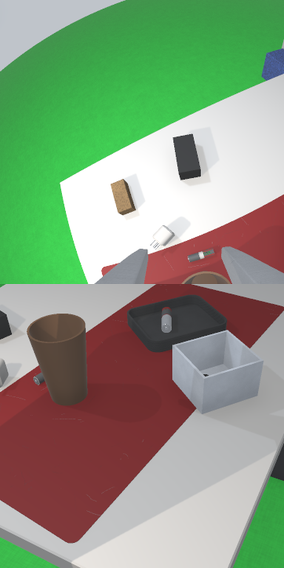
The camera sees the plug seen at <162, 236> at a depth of 0.32 m.
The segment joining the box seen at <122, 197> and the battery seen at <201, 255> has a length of 0.20 m.
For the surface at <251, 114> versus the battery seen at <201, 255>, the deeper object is the surface at <251, 114>.
